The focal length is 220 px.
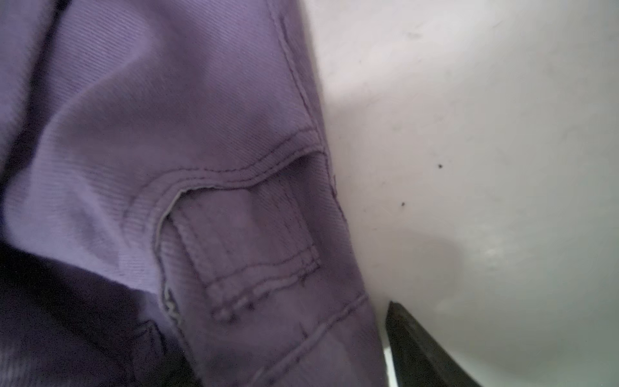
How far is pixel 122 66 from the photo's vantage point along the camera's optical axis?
0.077m

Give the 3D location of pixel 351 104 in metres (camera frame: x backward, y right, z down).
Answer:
(-0.091, 0.018, -0.034)

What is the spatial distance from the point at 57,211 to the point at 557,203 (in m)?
0.160

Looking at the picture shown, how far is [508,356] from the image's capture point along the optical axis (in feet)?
0.271

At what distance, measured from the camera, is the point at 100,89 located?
2.77 inches

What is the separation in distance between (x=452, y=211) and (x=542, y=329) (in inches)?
1.92

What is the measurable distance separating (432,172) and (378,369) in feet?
0.248

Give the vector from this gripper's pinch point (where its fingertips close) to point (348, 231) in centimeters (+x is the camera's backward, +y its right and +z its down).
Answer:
(-0.3, 1.8, -3.4)

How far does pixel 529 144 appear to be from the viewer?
0.072m

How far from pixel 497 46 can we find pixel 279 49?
0.249 ft

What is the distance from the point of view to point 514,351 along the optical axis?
0.082 meters

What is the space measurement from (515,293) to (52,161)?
15.7 centimetres

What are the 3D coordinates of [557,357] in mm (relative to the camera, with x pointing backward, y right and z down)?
(-77, 89, 55)

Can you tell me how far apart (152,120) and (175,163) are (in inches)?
0.78

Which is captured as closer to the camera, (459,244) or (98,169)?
(98,169)

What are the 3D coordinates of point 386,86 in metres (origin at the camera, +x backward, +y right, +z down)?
(-0.085, 0.031, -0.038)

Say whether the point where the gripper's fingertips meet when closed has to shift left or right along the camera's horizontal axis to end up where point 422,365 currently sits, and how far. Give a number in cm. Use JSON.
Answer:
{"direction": "right", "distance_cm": 3.3}

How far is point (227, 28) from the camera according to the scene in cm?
8.9

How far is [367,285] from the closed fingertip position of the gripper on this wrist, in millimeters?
29

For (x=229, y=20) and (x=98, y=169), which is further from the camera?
(x=229, y=20)

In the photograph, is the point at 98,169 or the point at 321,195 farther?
the point at 321,195

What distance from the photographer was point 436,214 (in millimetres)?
85

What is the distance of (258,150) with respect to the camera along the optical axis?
85 millimetres

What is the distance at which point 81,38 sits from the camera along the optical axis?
3.56 inches
